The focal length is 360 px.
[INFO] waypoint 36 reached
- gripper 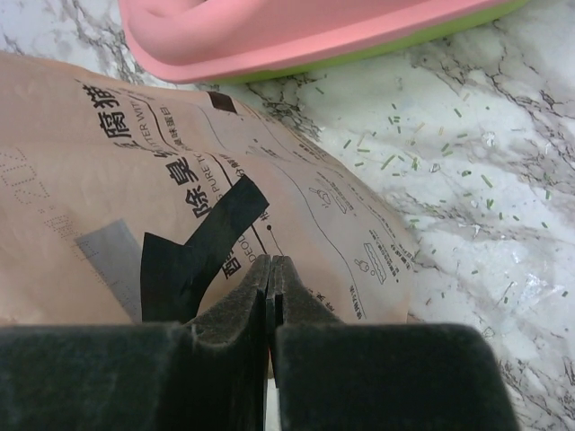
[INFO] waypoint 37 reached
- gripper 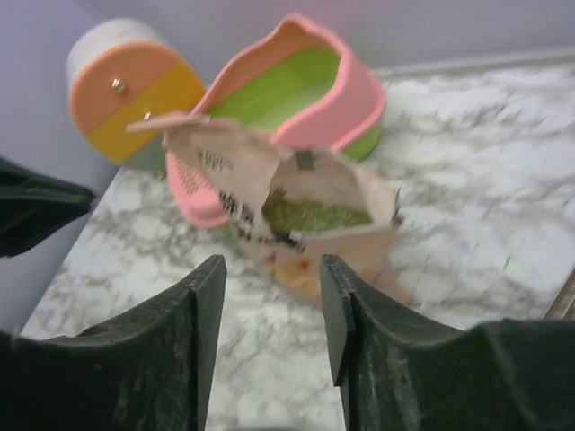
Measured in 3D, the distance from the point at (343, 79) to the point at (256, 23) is 317 mm.
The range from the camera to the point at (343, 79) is 451 mm.
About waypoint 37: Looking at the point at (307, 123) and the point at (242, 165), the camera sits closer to the point at (242, 165).
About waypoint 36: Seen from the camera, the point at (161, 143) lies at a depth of 144 mm.
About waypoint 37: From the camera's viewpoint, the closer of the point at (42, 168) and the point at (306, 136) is the point at (306, 136).
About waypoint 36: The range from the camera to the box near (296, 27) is 232 mm.
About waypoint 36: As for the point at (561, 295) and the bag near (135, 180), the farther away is the point at (561, 295).
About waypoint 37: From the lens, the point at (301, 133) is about 465 mm away.
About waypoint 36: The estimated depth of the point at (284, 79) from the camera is 338 mm.
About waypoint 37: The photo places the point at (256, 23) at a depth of 666 mm.
